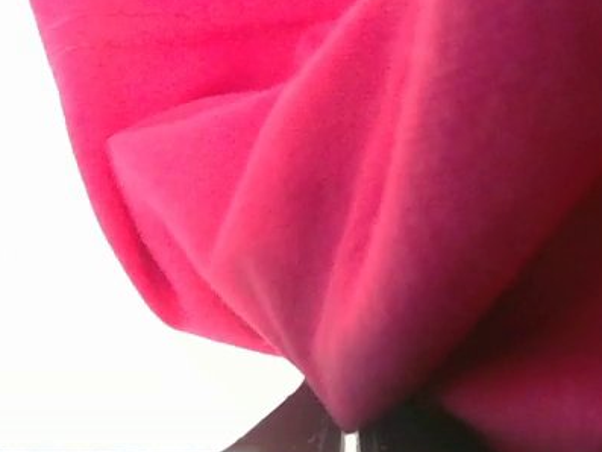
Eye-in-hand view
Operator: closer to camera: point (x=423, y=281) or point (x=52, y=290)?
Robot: point (x=423, y=281)
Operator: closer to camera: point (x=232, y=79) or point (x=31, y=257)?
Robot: point (x=232, y=79)
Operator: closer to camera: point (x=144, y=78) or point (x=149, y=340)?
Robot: point (x=144, y=78)
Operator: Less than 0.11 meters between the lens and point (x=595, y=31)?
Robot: yes
